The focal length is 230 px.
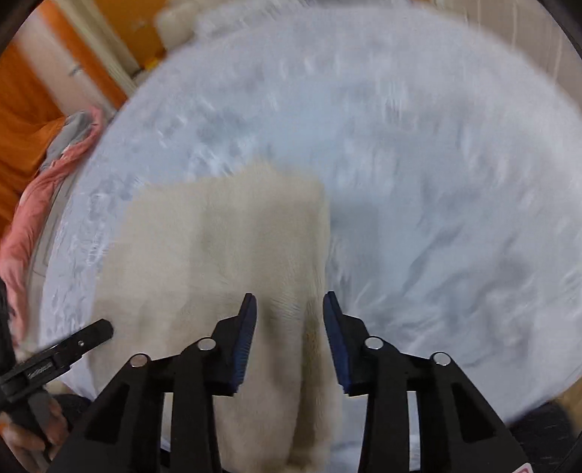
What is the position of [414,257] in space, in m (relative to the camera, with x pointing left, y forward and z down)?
(-0.100, 0.170, 0.016)

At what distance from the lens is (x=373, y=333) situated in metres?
0.15

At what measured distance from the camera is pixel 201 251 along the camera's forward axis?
0.17 m

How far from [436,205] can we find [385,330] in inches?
4.76

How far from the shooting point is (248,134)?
0.30 meters

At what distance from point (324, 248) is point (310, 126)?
7.35 inches

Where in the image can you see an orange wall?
[18, 103]

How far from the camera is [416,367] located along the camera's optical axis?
66mm

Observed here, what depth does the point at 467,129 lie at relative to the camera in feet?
0.68

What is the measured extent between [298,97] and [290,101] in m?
0.01

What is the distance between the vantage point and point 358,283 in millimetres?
168

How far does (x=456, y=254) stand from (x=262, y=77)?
443 millimetres

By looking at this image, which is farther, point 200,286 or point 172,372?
point 200,286

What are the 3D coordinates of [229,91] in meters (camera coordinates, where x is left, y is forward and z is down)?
(0.121, 0.388, -0.290)

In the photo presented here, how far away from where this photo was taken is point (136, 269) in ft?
0.59

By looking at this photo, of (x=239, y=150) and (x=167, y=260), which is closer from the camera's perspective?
(x=167, y=260)

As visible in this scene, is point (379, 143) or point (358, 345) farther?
point (379, 143)

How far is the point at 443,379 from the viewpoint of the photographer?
53mm
